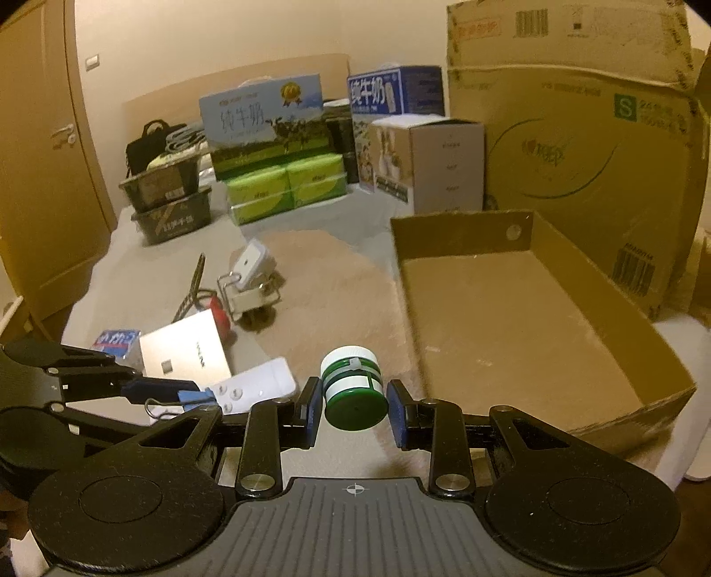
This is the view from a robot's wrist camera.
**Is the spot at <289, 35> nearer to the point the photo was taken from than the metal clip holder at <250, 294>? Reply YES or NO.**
NO.

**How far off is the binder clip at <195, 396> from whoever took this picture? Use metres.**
0.186 metres.

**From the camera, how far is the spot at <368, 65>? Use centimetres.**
148.0 centimetres.

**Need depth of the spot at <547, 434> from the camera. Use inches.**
2.7 inches.

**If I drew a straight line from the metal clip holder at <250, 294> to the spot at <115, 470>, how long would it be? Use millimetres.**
314 millimetres.

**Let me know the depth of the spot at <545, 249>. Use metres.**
0.385 metres.

